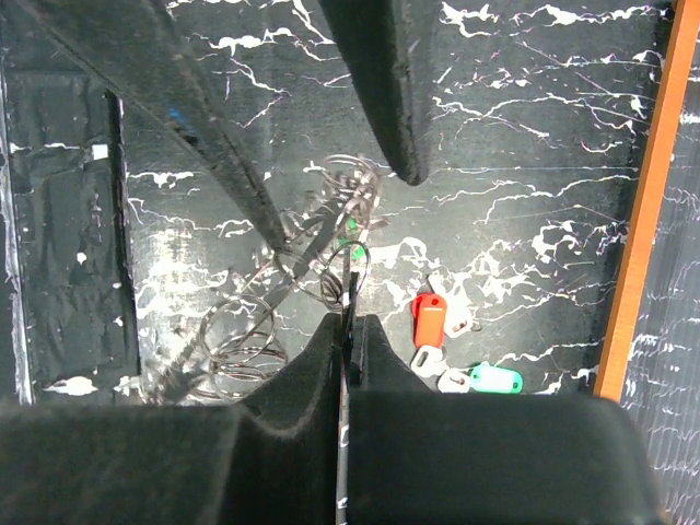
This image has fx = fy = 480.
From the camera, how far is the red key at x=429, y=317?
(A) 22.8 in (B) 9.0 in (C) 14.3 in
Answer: (C)
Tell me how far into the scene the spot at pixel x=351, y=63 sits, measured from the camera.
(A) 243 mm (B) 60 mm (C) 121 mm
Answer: (C)
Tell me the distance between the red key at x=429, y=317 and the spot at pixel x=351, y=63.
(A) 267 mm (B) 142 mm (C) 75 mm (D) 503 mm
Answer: (A)
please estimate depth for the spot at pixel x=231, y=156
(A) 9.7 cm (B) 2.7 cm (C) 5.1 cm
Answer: (A)
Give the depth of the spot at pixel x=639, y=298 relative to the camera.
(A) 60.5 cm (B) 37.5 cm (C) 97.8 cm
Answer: (B)
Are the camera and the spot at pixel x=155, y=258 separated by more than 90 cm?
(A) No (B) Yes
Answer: (A)
